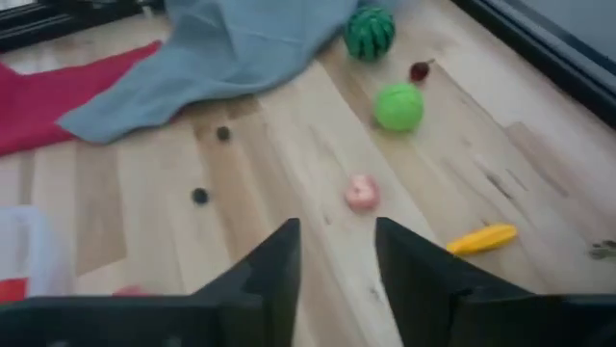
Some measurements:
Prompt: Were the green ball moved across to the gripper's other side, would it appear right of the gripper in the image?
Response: no

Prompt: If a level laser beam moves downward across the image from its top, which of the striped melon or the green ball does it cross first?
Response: the striped melon

